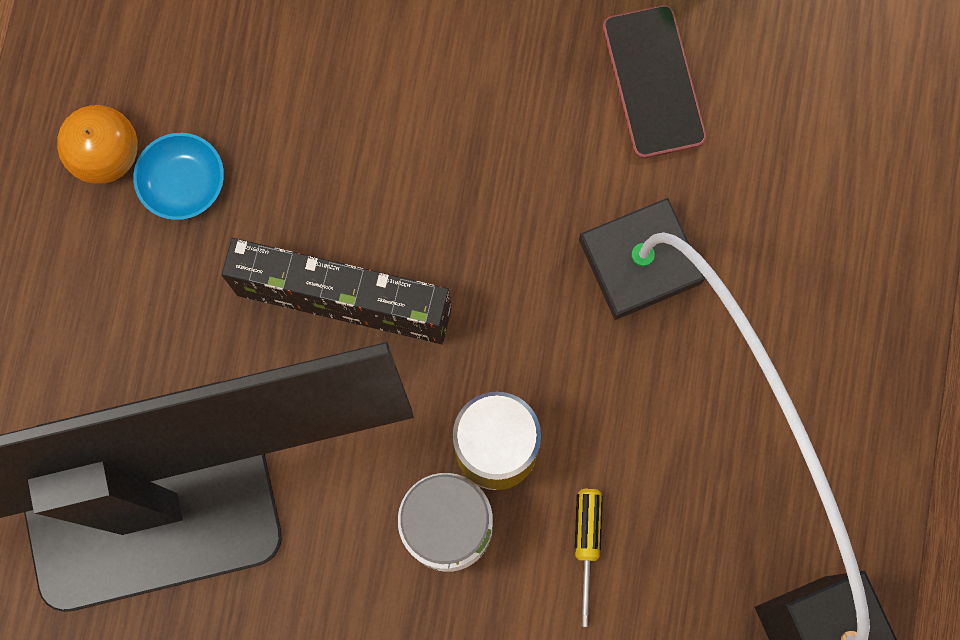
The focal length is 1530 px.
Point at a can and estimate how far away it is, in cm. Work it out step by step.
Pixel: (496, 440)
Endpoints: (453, 441), (540, 441)
Apparent span = 540 - 453 = 87 px
Real span ≈ 7.3 cm
Distance = focal length * real span / apparent span = 1530 * 7.3 / 87 = 128.4 cm
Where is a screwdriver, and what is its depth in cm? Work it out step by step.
Pixel: (588, 537)
Endpoints: (584, 626), (589, 489)
Apparent span = sqrt((589 - 584)^2 + (626 - 489)^2) = 137 px
Real span ≈ 12.0 cm
Distance = focal length * real span / apparent span = 1530 * 12.0 / 137 = 134.0 cm
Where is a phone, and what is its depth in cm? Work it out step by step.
Pixel: (654, 81)
Endpoints: (636, 11), (672, 152)
Apparent span = sqrt((672 - 636)^2 + (152 - 11)^2) = 146 px
Real span ≈ 14.2 cm
Distance = focal length * real span / apparent span = 1530 * 14.2 / 146 = 148.8 cm
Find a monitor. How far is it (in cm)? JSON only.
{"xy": [190, 507], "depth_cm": 137.2}
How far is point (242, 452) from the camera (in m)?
1.241
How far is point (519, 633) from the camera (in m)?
1.358
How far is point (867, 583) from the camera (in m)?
1.213
